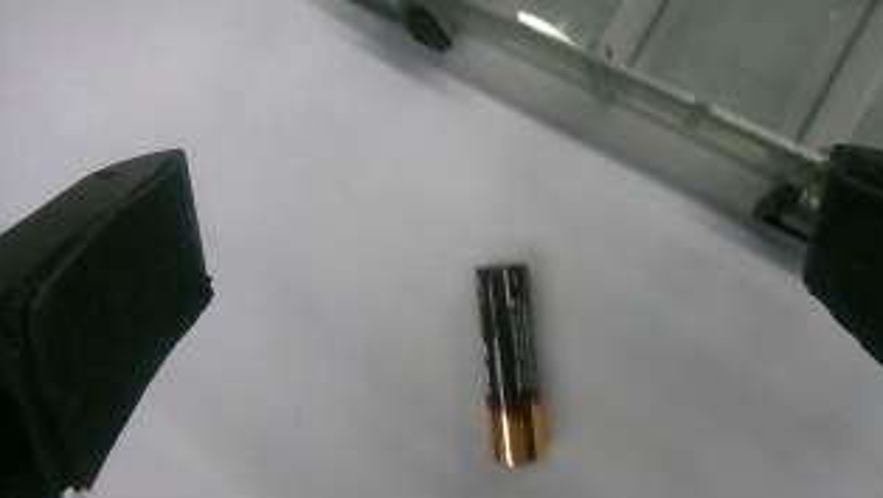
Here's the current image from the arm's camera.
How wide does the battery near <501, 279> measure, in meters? 0.012 meters, roughly.
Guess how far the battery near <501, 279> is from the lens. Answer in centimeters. I'd say 15.5 centimeters.
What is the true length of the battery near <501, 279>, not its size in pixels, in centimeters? 5.0 centimeters end to end.
